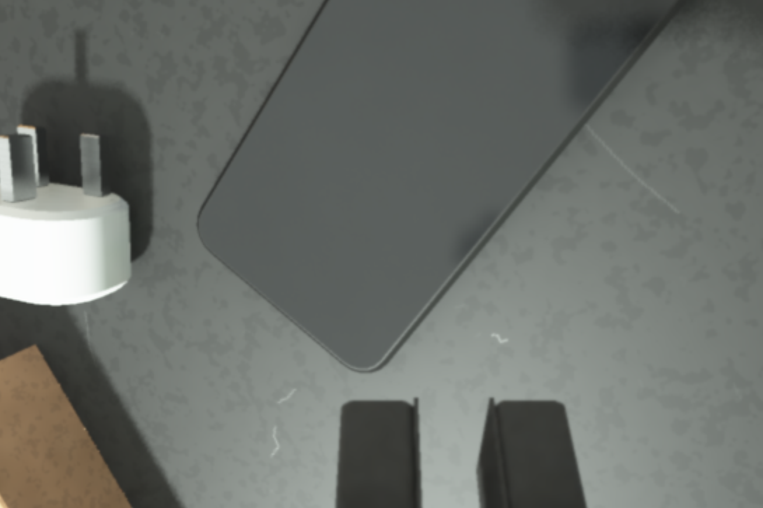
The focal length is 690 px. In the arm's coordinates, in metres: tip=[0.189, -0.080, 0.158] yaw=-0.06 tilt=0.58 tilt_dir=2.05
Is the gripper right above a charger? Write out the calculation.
Charger: at (45, 226)
Going straight down, the gripper lands at: (522, 285)
Gap right in the picture ≈ -0.120 m
Gap up in the picture ≈ 0.013 m
Picture right, in the arm's axes = (cos(yaw), sin(yaw)) = (cos(-0.06), sin(-0.06)) = (0.998, -0.060)
Picture up, in the arm's axes = (-sin(yaw), cos(yaw)) = (0.060, 0.998)
Move = gap right × picture right + gap up × picture up = -0.120 × (0.998, -0.060) + 0.013 × (0.060, 0.998) = (-0.119, 0.020) m
Target = tip + move = (0.189, -0.080) + (-0.119, 0.020) = (0.070, -0.060) m
Length of the move = √((-0.119)² + 0.020²) = 0.121 m
Lined up (within 0.02 m)? 0.121 ≥ 0.02, so no
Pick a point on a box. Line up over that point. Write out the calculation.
Box: at (44, 497)
Going straight down, the gripper lands at: (522, 285)
Gap right in the picture ≈ -0.141 m
Gap up in the picture ≈ -0.077 m
Picture right, in the arm's axes = (cos(yaw), sin(yaw)) = (cos(-0.06), sin(-0.06)) = (0.998, -0.060)
Picture up, in the arm's axes = (-sin(yaw), cos(yaw)) = (0.060, 0.998)
Move = gap right × picture right + gap up × picture up = -0.141 × (0.998, -0.060) + (-0.077) × (0.060, 0.998) = (-0.145, -0.068) m
Target = tip + move = (0.189, -0.080) + (-0.145, -0.068) = (0.044, -0.148) m
Length of the move = √((-0.145)² + (-0.068)²) = 0.160 m
Lined up before the move (within 0.02 m)? 0.160 ≥ 0.02, so no
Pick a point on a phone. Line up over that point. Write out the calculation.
Phone: at (433, 112)
Going straight down, the gripper lands at: (522, 285)
Gap right in the picture ≈ -0.024 m
Gap up in the picture ≈ 0.044 m
Picture right, in the arm's axes = (cos(yaw), sin(yaw)) = (cos(-0.06), sin(-0.06)) = (0.998, -0.060)
Picture up, in the arm's axes = (-sin(yaw), cos(yaw)) = (0.060, 0.998)
Move = gap right × picture right + gap up × picture up = -0.024 × (0.998, -0.060) + 0.044 × (0.060, 0.998) = (-0.021, 0.045) m
Target = tip + move = (0.189, -0.080) + (-0.021, 0.045) = (0.168, -0.035) m
Length of the move = √((-0.021)² + 0.045²) = 0.050 m
Lined up before the move (within 0.02 m)? 0.050 ≥ 0.02, so no
